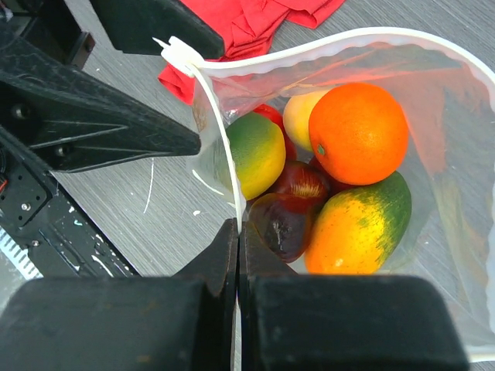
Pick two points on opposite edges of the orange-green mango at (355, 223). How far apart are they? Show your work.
Real size ≈ 6.3 cm
Edge pixels: (315, 223), (408, 223)
Apparent size = 408 − 315 = 93 px
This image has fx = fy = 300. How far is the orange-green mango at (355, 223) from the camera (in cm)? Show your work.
Distance = focal length × real size ÷ apparent size = 300 × 6.3 ÷ 93 = 20.3 cm
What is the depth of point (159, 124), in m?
0.141
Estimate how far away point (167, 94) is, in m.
0.394
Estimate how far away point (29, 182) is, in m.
0.420
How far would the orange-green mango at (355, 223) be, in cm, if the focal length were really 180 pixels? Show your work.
Distance = focal length × real size ÷ apparent size = 180 × 6.3 ÷ 93 = 12.2 cm
